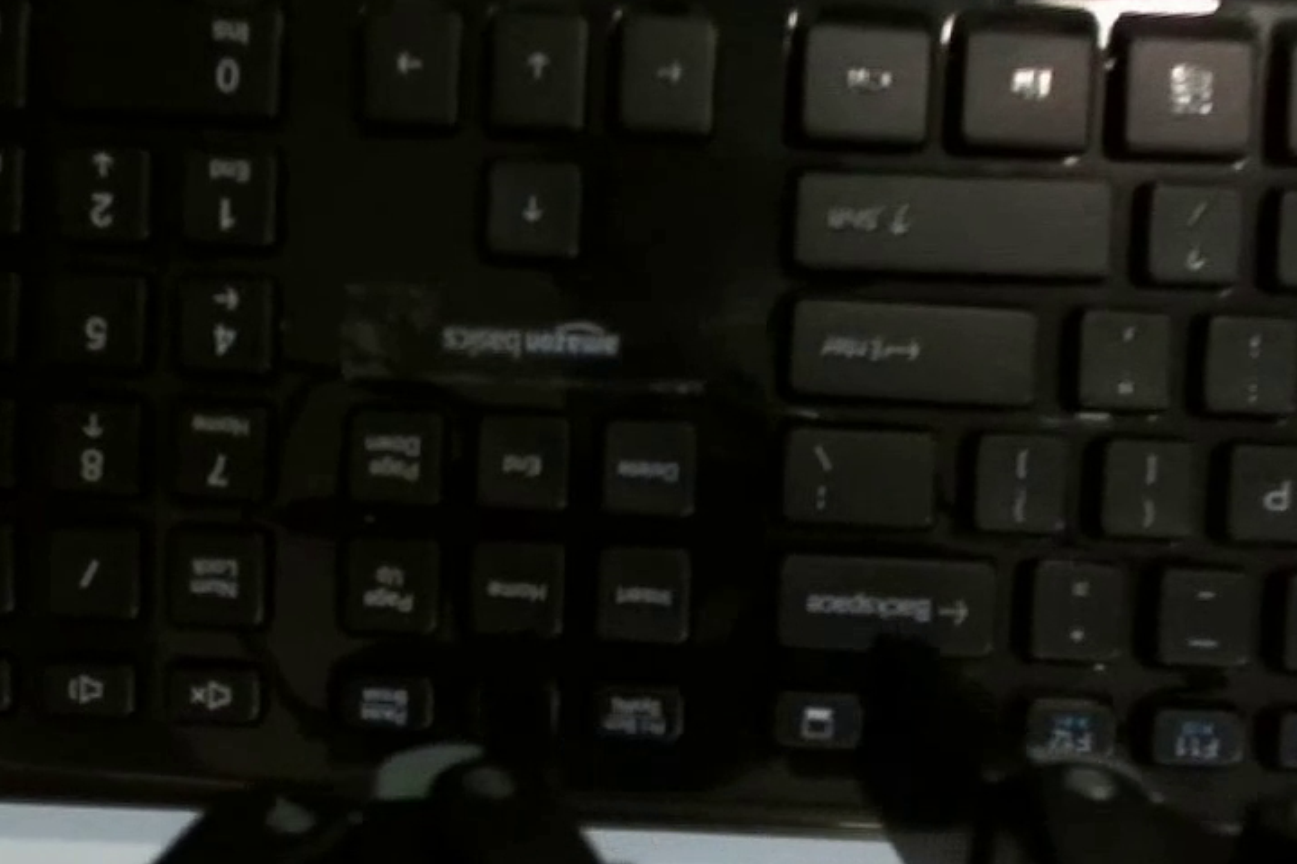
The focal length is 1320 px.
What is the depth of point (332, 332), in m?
0.201
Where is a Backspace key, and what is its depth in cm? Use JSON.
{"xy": [886, 608], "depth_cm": 19.9}
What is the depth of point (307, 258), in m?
0.200
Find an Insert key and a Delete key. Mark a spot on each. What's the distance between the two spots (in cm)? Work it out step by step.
Insert key: at (644, 596), depth ≈ 20.0 cm
Delete key: at (648, 469), depth ≈ 19.9 cm
Difference in the image plane ≈ 1.9 cm
Depth difference = 20.0 − 19.9 = 0.1 cm
Straight-line distance = √(difference in the image plane² + depth difference²) = √(1.9² + 0.1²) = 1.9 cm
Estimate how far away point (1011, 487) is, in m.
0.198
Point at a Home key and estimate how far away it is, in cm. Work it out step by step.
Location: (516, 596)
Opposite edges: (471, 587), (563, 589)
Apparent size = √((563 − 471)² + (589 − 587)²) = 92 px
Physical size ≈ 1.4 cm
Distance from the camera = focal length × physical size ÷ apparent size = 1320 × 1.4 ÷ 92 = 20.1 cm
